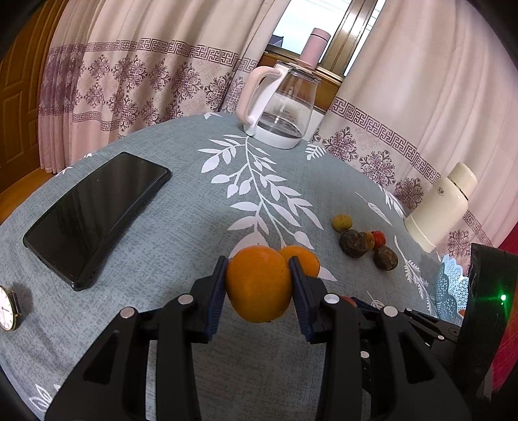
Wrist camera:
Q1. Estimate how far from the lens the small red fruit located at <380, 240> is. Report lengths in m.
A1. About 0.266 m from the camera.

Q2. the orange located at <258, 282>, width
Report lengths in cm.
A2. Something like 3.4 cm.

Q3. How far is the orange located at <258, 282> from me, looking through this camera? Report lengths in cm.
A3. The orange located at <258, 282> sits about 9.3 cm away.

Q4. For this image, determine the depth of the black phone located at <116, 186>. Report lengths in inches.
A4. The black phone located at <116, 186> sits about 6.2 in away.

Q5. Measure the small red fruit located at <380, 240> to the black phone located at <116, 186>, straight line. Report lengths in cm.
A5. Best guess: 35.4 cm.

